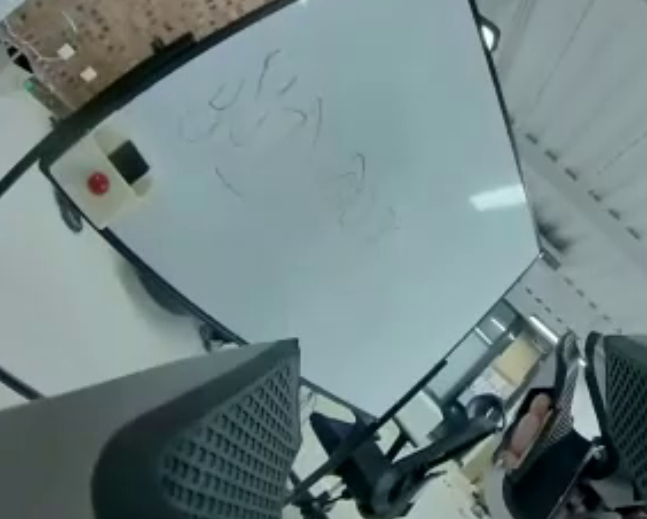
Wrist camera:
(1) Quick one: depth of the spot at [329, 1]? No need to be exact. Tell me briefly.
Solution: 53 cm, roughly.
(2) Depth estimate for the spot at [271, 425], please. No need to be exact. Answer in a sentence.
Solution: It's 9 cm away.
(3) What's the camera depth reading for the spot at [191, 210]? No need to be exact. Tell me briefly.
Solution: Looks like 66 cm.
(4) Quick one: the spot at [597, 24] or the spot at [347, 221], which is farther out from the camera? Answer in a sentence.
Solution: The spot at [597, 24] is the farther one.
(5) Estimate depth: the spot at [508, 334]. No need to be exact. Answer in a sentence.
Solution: The spot at [508, 334] sits about 375 cm away.
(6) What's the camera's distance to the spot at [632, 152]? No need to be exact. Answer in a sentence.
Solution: The camera is 157 cm from the spot at [632, 152].
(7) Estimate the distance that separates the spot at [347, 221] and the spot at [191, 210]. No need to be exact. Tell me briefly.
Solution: Estimated: 32 cm.
